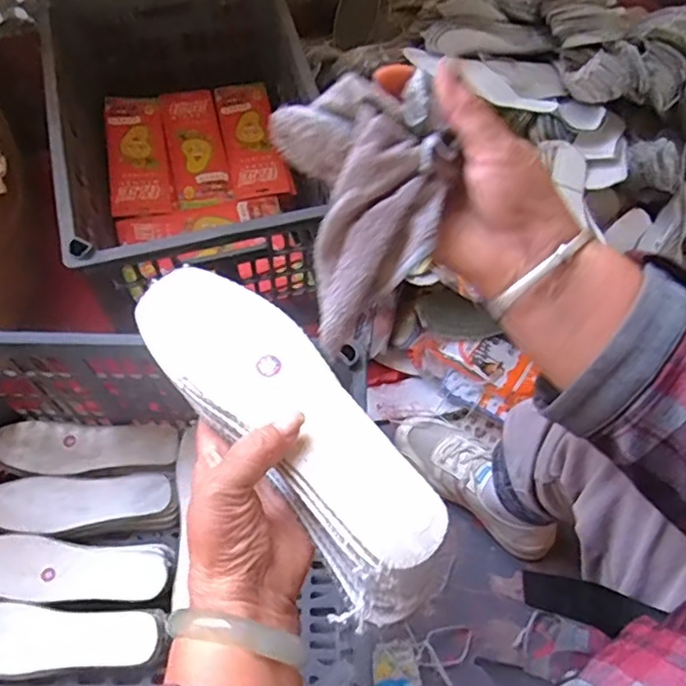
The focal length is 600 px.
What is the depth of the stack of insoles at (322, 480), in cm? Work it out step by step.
Edges: (173, 270), (429, 598)
Physical size ≈ 24.7 cm
Size in the image = √((429 − 173)² + (598 − 270)²) = 416 px
Distance = focal length × physical size / size in the image = 600 × 24.7 / 416 = 35.6 cm
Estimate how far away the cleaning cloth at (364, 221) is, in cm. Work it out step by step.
Edges: (278, 108), (335, 358)
Physical size ≈ 14.2 cm
Size in the image = √((335 − 278)² + (358 − 108)²) = 256 px
Distance = focal length × physical size / size in the image = 600 × 14.2 / 256 = 33.3 cm
